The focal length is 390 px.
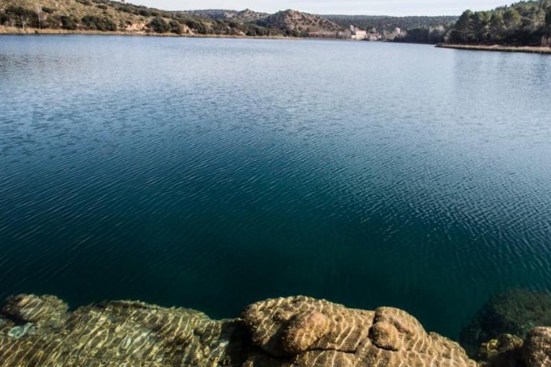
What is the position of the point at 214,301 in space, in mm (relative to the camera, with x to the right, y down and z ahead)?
(-1865, 3914, 13603)

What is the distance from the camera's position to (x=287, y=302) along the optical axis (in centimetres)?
1167

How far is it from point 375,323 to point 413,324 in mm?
1160

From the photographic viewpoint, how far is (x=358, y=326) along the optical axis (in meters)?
10.4

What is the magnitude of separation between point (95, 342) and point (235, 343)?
12.2ft

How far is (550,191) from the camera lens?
1949cm

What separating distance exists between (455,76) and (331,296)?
64.7 m

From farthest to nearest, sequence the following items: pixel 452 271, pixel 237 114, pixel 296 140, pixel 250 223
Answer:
pixel 237 114 → pixel 296 140 → pixel 250 223 → pixel 452 271

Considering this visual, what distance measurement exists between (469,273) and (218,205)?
11765mm

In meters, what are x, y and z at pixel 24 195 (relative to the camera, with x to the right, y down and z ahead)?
(-11.58, 0.50, 20.99)

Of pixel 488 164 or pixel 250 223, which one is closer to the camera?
pixel 250 223

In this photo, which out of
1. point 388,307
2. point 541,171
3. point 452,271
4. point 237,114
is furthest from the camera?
point 237,114

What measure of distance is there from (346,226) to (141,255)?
8237 mm

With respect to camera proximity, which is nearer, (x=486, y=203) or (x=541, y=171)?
(x=486, y=203)

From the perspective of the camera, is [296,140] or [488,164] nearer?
[488,164]

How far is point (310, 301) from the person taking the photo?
11634mm

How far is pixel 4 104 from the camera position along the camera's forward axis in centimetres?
3926

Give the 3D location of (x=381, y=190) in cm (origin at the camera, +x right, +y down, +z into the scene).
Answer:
(585, 36, 2033)

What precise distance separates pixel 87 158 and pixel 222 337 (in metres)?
18.4

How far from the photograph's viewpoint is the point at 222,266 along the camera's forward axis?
1525 centimetres

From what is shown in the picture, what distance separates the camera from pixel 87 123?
109 ft

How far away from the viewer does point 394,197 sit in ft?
63.9

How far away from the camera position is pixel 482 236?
1587cm
